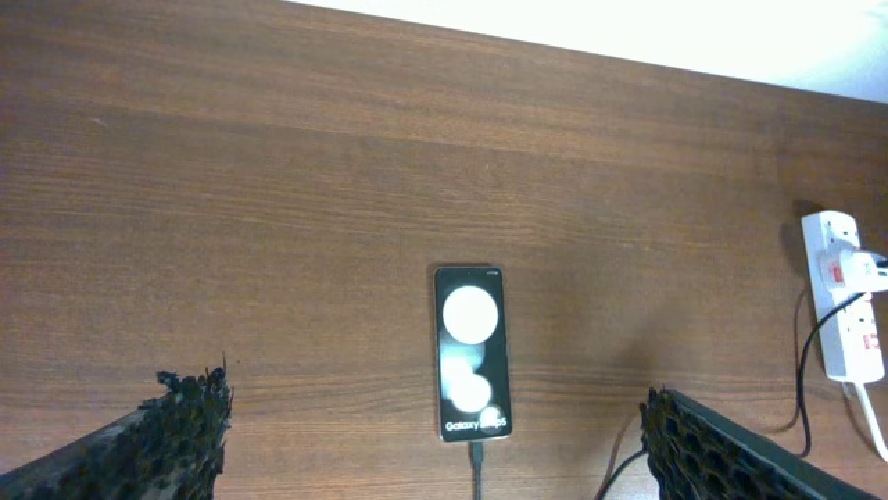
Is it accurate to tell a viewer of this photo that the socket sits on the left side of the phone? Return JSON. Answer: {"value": "no"}
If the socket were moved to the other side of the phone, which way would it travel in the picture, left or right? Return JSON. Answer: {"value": "left"}
